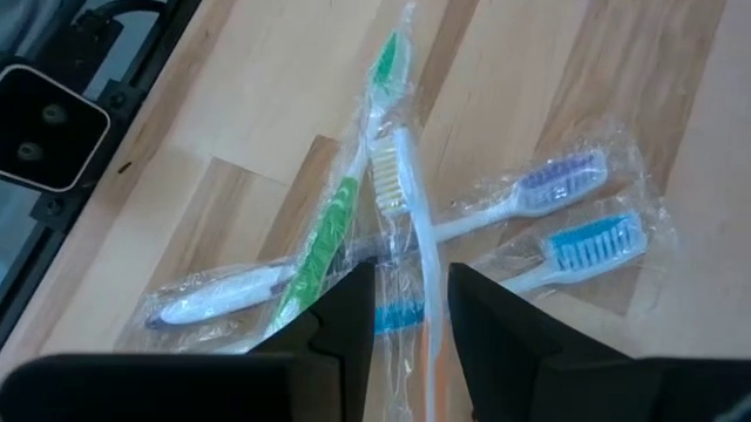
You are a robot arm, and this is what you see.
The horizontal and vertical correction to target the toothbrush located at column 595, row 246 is 0.059 metres to the right and 0.003 metres up.
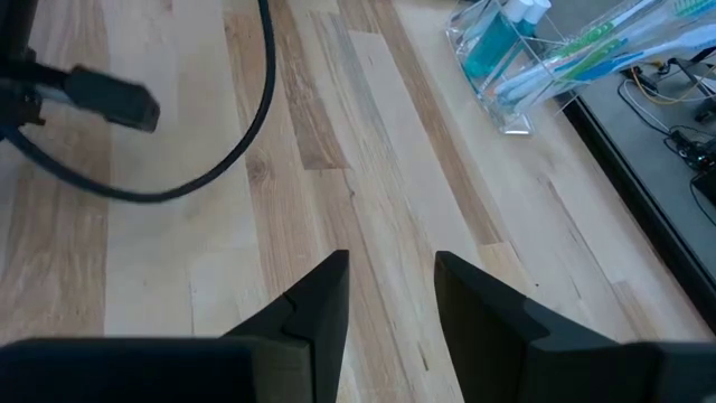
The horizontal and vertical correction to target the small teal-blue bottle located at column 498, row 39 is 0.139 metres to the right and 0.083 metres up.
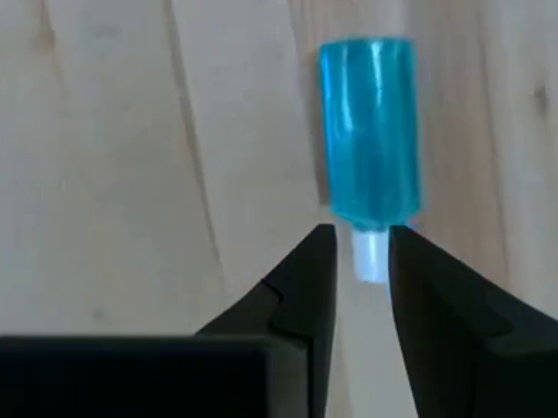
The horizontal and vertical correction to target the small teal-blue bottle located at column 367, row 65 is 0.006 metres to the right and 0.031 metres up.
